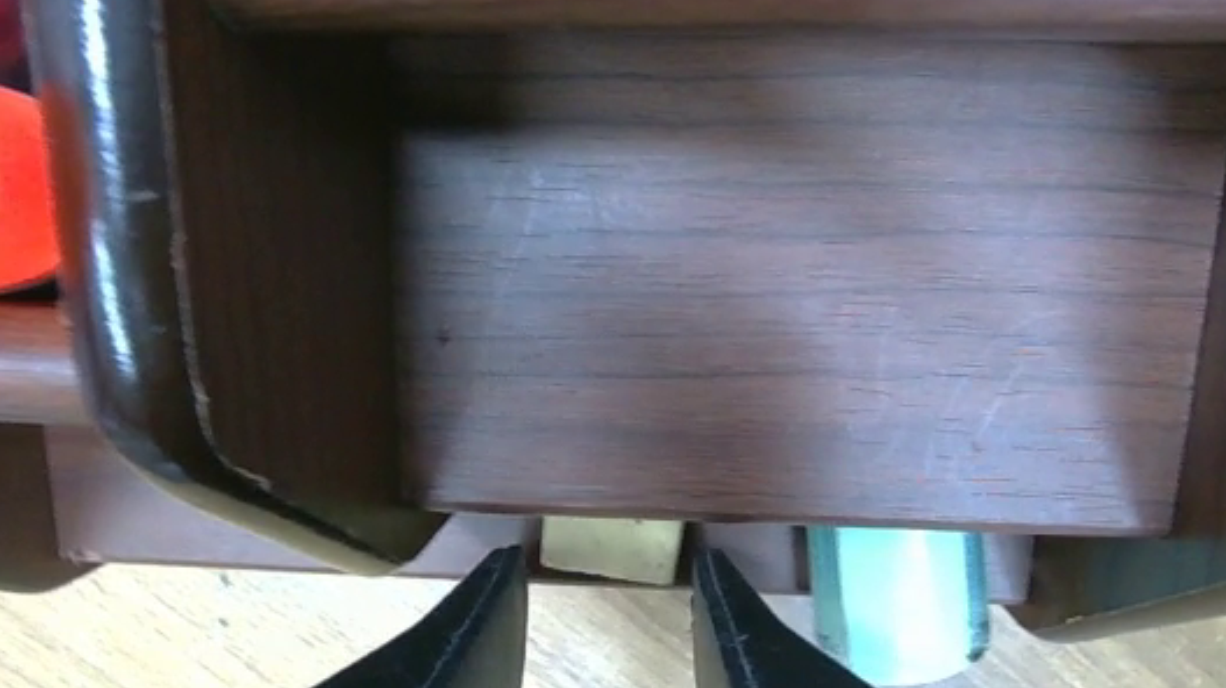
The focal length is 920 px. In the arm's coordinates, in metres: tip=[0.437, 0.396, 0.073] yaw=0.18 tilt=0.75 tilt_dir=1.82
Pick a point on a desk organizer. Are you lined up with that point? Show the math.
Desk organizer: at (801, 284)
Where the gripper would land if lowered straight down: (606, 571)
Gap right in the picture ≈ 0.026 m
Gap up in the picture ≈ 0.044 m
Picture right, in the arm's axes = (cos(yaw), sin(yaw)) = (cos(0.18), sin(0.18)) = (0.984, 0.179)
Picture up, in the arm's axes = (-sin(yaw), cos(yaw)) = (-0.179, 0.984)
Move = gap right × picture right + gap up × picture up = 0.026 × (0.984, 0.179) + 0.044 × (-0.179, 0.984) = (0.018, 0.048) m
New position = tip + move = (0.437, 0.396) + (0.018, 0.048) = (0.455, 0.444) m
Distance to move = √(0.018² + 0.048²) = 0.051 m
Lined up (within 0.02 m)? 0.051 ≥ 0.02, so no
